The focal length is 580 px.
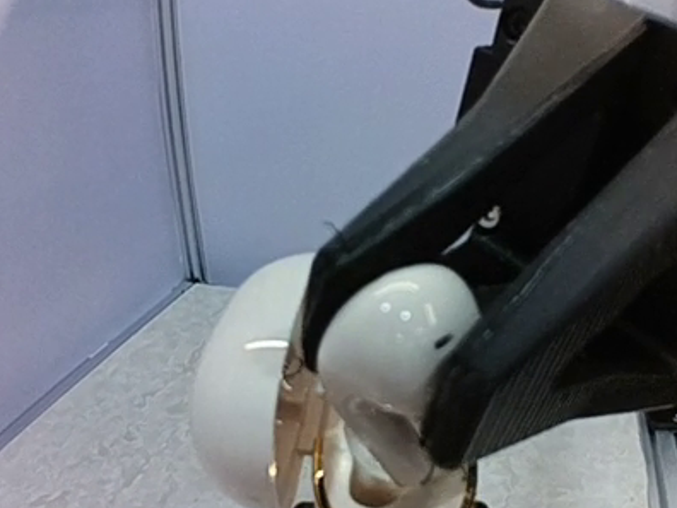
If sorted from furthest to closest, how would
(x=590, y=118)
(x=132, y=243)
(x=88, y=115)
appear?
(x=132, y=243) > (x=88, y=115) > (x=590, y=118)

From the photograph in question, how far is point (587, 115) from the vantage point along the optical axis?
8.6 centimetres

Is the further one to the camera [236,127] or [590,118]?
[236,127]

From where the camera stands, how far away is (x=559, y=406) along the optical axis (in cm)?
6.9

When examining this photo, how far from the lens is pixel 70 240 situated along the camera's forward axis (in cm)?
76.1

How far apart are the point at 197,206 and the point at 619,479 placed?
804 millimetres

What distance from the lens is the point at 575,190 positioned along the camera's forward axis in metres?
0.10

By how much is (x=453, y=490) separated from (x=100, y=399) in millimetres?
716

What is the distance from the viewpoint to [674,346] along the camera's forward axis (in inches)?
3.63

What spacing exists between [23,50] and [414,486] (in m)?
0.75

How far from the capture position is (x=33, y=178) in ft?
2.24

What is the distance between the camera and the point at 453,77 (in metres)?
0.79

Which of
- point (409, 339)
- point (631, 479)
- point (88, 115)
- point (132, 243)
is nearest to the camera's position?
point (409, 339)

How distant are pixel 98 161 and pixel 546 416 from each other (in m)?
0.84

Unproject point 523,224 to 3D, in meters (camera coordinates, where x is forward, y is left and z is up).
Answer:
(0.108, -0.035, 0.005)

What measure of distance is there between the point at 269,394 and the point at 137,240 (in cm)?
89.7

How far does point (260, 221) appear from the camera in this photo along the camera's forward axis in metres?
0.99

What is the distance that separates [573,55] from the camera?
82 mm

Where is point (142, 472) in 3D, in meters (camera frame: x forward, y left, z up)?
(0.571, 0.211, -0.232)

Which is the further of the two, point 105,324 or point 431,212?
point 105,324

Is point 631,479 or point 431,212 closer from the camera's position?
point 431,212

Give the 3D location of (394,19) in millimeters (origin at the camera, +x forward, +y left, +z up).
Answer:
(782, -76, 333)

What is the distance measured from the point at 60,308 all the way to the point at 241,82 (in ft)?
1.46
